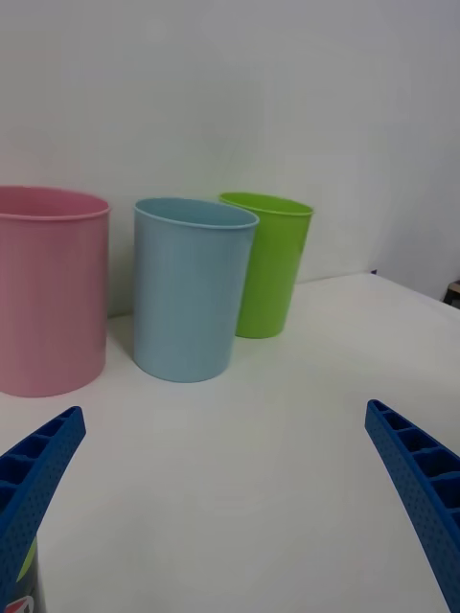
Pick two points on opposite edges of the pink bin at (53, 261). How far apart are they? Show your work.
Physical size ≈ 26.4 cm
Edges: (54, 189), (54, 394)
Size in pixels = 394 - 189 = 205 px
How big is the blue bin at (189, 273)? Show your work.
Physical size ≈ 26.7 cm
Edges: (178, 381), (198, 200)
Size in pixels = √((198 - 178)² + (381 - 200)²) = 182 px
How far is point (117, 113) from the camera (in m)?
0.523
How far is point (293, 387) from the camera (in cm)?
53.9
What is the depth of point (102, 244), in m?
0.429
